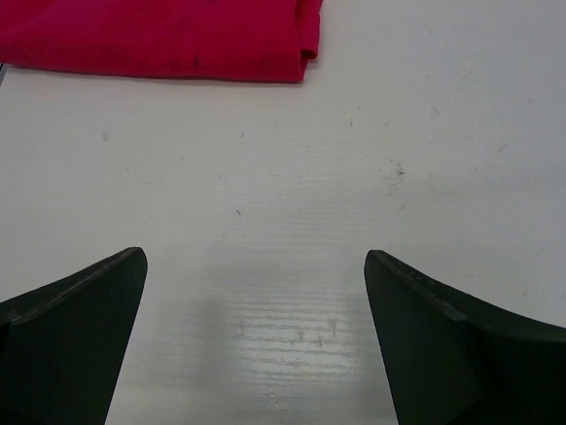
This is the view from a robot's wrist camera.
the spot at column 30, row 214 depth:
9in
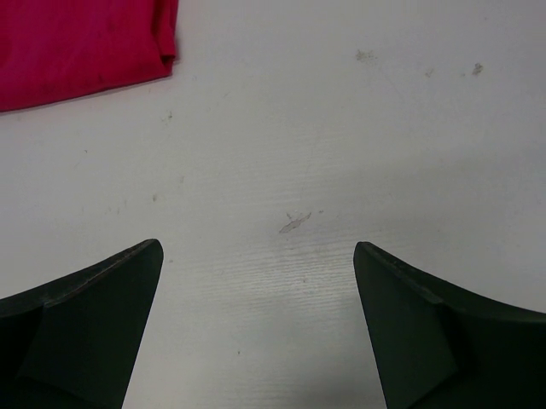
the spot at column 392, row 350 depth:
4in
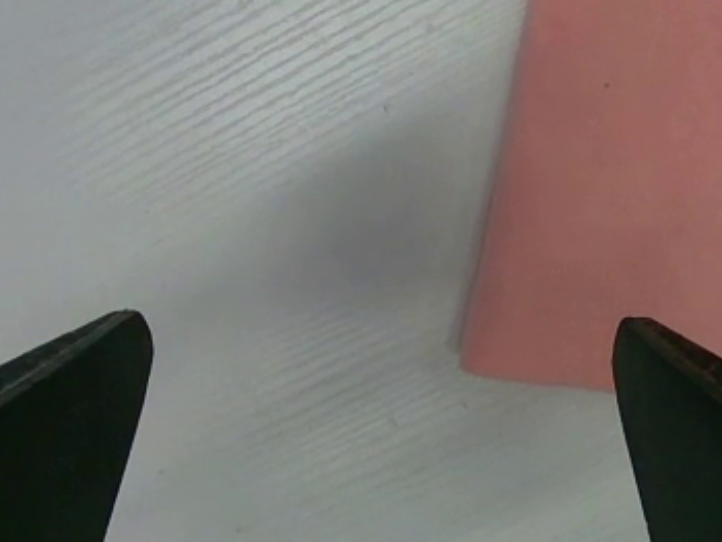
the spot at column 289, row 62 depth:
10in
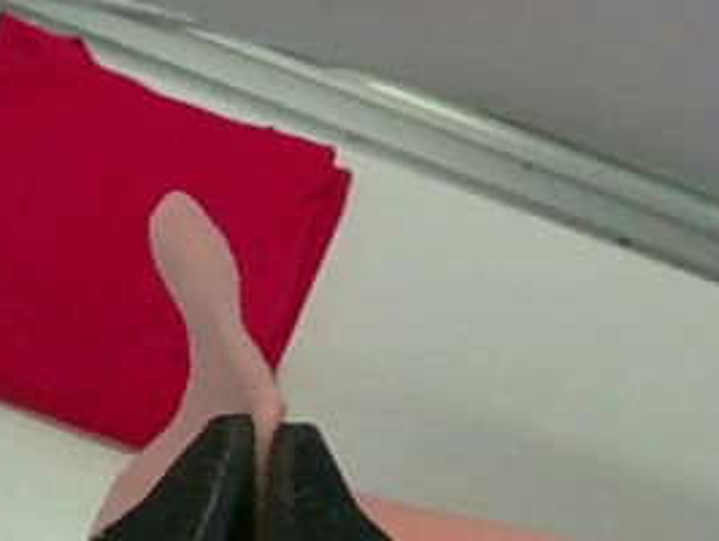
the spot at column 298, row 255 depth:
24in
